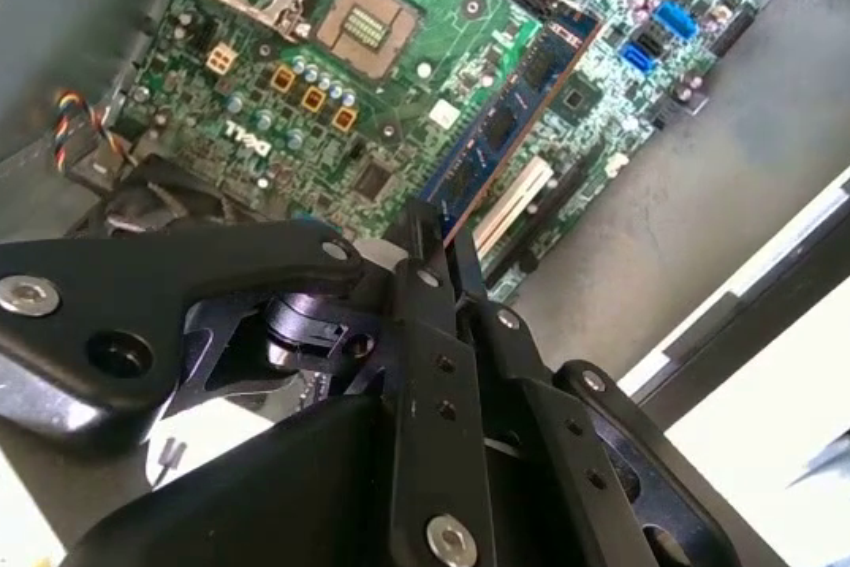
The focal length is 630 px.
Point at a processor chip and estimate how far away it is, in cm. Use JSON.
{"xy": [368, 26], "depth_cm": 31.1}
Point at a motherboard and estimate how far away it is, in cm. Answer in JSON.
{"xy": [474, 49], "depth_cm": 31.7}
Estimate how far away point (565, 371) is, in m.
0.117
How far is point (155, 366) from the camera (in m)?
0.071
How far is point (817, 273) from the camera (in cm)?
20.0
